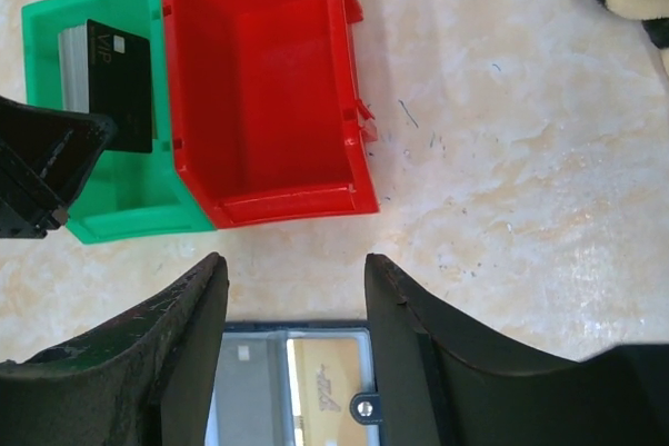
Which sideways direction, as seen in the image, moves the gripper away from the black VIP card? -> right
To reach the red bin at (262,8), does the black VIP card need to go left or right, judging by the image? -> right
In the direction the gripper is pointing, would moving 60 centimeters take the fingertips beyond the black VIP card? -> yep
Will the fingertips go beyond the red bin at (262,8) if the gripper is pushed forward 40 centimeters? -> yep
